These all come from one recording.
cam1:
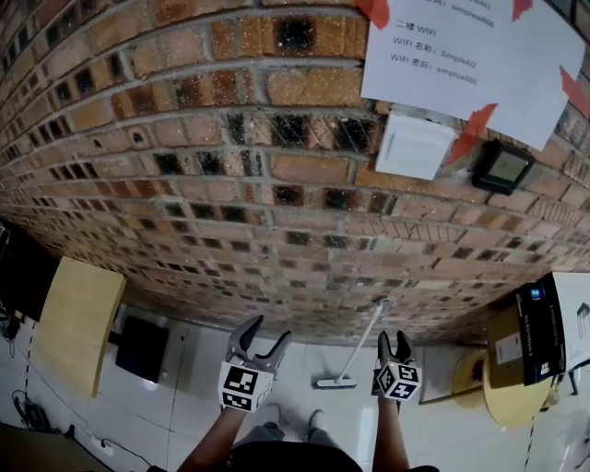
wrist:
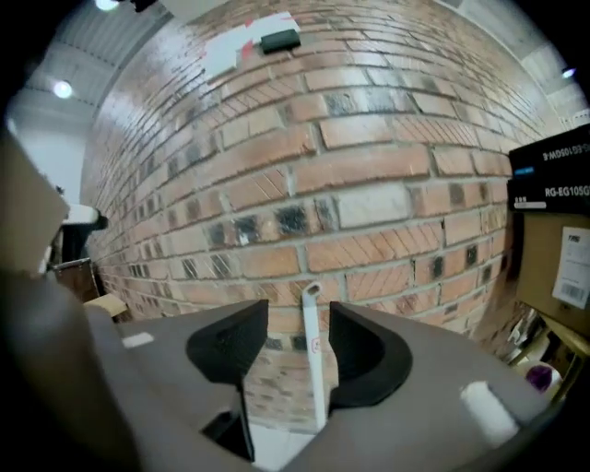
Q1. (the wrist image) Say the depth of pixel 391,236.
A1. 19.2 centimetres

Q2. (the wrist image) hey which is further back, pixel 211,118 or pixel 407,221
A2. Pixel 211,118

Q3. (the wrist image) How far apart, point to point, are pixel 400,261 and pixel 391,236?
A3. 4.6 centimetres

